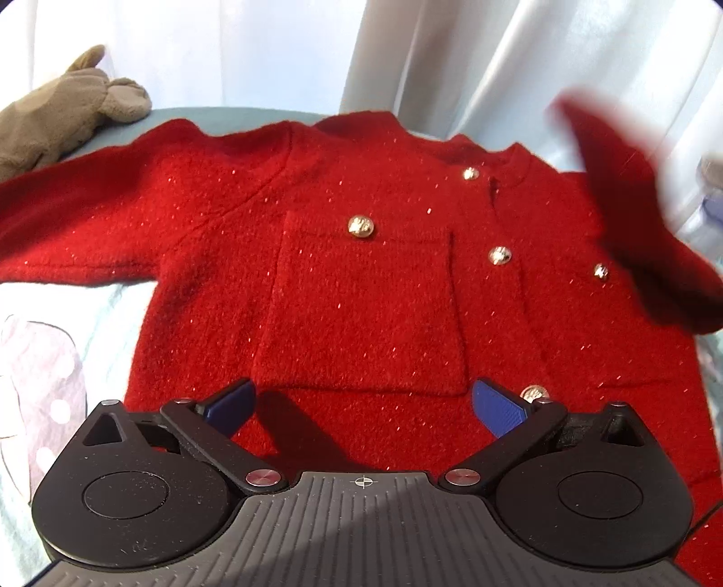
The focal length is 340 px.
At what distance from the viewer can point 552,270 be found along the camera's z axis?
0.232m

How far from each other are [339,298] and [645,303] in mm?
267

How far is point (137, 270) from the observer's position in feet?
0.600

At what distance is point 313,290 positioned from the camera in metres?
0.189

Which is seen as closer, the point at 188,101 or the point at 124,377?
the point at 124,377

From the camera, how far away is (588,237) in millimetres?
265

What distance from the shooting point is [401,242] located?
0.734ft

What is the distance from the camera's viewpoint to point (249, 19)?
30.0cm

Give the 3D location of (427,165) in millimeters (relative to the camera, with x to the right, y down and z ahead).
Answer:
(59, -124, 294)

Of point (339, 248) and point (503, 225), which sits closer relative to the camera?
point (339, 248)

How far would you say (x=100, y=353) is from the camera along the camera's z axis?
0.494 ft

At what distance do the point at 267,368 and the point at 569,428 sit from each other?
0.435 ft

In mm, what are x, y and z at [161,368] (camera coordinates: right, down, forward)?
(-103, 36, 149)

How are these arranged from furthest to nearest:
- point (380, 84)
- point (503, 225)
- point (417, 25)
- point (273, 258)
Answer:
point (380, 84), point (417, 25), point (503, 225), point (273, 258)

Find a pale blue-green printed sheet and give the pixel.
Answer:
(54, 325)

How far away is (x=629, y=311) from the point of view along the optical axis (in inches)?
8.59

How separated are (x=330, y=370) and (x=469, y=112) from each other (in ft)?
1.281

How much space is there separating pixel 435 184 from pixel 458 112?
0.666 feet
